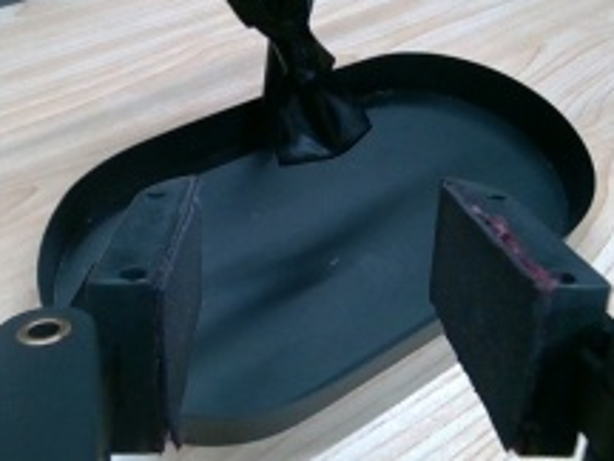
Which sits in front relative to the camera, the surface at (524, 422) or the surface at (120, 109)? surface at (524, 422)
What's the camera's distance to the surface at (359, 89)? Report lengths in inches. 15.1
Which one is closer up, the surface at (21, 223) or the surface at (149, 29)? surface at (21, 223)
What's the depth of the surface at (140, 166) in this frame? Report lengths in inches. 12.2
